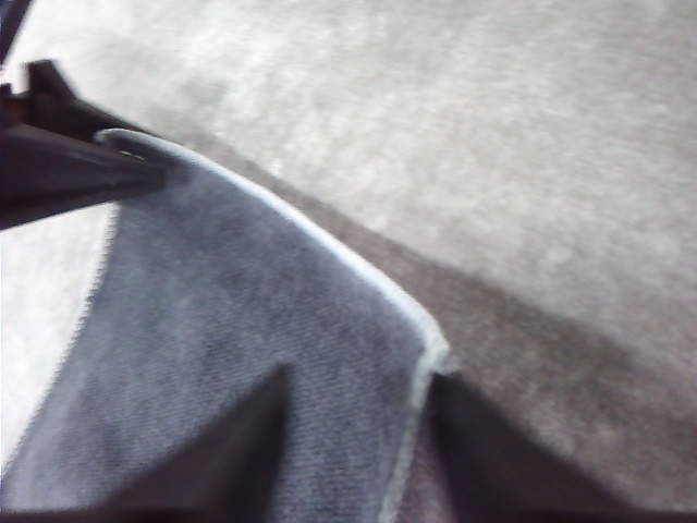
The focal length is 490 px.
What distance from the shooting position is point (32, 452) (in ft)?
0.889

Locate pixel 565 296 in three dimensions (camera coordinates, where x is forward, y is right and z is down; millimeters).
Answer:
(123, 52, 9)

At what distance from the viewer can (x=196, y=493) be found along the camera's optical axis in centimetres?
7.0

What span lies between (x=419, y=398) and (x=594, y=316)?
46mm

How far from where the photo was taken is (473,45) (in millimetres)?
162

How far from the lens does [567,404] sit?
11.6 centimetres

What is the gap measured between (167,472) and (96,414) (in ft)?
0.645

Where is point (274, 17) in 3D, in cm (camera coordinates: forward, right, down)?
(24.3, -4.1, -11.9)

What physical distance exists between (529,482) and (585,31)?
0.404 feet

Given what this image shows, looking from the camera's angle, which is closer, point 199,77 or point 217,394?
point 217,394

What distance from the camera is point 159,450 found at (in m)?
0.203

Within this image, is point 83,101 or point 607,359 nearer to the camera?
point 607,359

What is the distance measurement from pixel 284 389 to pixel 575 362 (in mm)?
69

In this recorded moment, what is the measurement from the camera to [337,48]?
0.676 feet

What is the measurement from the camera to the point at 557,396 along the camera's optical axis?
0.388ft

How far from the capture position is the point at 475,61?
0.160 m

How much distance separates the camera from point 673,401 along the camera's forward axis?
104mm

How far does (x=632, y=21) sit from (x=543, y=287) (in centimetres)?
7.5

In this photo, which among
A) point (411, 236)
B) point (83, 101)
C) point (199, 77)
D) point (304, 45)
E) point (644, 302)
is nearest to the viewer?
point (644, 302)

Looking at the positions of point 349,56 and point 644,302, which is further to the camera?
point 349,56

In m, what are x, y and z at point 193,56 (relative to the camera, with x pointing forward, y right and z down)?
(0.287, -0.095, -0.118)

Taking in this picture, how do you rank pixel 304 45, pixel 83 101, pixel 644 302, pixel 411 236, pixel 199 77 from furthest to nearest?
pixel 199 77
pixel 83 101
pixel 304 45
pixel 411 236
pixel 644 302

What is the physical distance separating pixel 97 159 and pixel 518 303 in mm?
169
